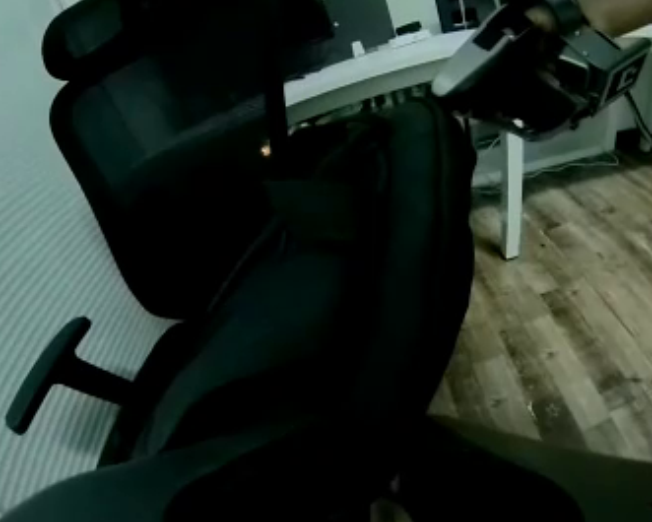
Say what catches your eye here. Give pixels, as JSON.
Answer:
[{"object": "bag", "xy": [365, 284]}]

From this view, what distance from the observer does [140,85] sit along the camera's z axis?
455 millimetres

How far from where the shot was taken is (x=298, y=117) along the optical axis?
73.0 centimetres

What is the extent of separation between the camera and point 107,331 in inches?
23.41

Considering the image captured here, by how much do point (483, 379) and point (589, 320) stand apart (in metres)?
0.426

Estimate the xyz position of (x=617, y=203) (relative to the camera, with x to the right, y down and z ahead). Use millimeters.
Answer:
(1379, -292, 1032)

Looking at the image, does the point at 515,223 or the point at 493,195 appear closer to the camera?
the point at 515,223

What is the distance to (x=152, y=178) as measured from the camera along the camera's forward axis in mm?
517

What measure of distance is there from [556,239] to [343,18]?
127.4cm

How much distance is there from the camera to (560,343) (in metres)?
0.750

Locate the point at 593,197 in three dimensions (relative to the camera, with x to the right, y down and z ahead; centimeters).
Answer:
(130.7, -32.8, 112.3)

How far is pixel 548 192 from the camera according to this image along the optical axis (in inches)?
50.65

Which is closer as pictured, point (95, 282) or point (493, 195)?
point (95, 282)

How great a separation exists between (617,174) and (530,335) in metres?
1.239

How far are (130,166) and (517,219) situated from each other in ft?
3.912

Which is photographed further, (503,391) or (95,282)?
(503,391)

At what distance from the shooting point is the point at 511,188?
2.986 ft

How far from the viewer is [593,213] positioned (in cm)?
105.8
